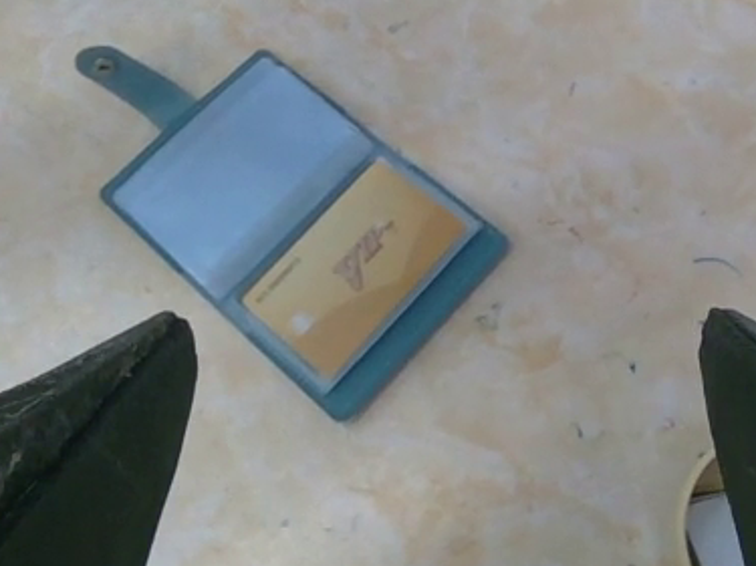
[request] Before I go further, how long is the gold-orange credit card located at (378,244)? (in cm) Answer in JSON.
[reply] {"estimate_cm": 8.7}
